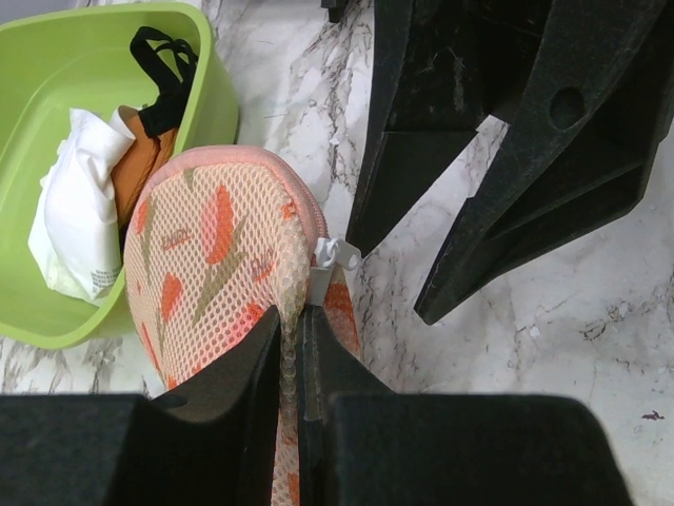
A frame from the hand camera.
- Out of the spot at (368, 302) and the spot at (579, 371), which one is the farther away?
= spot at (368, 302)
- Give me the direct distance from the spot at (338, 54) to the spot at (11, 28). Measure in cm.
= 34.1
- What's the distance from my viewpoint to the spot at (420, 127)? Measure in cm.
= 16.0
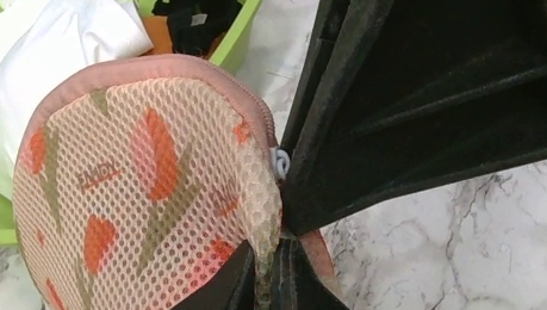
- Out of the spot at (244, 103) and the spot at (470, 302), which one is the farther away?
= spot at (470, 302)
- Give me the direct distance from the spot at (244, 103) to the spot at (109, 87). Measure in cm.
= 5.4
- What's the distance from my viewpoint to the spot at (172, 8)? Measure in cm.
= 41.5
